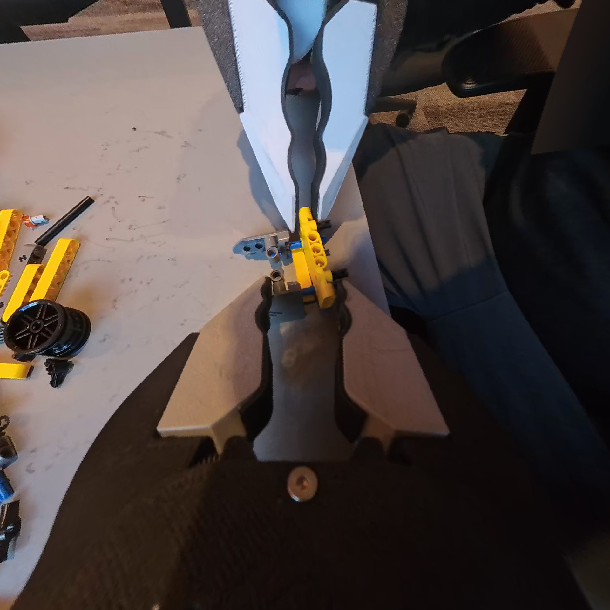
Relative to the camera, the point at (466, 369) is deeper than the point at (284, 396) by 94mm.
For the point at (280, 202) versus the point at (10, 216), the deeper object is the point at (10, 216).
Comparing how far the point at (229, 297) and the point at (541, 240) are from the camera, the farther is the point at (541, 240).
